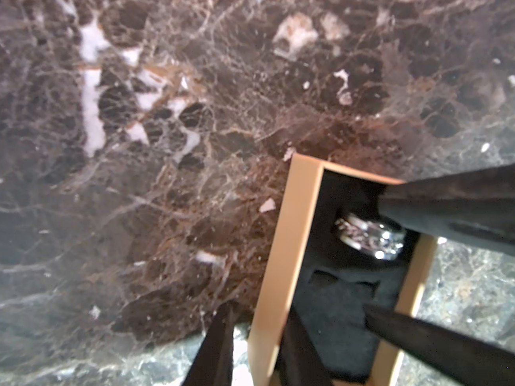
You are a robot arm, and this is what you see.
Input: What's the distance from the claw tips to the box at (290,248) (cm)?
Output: 2.9
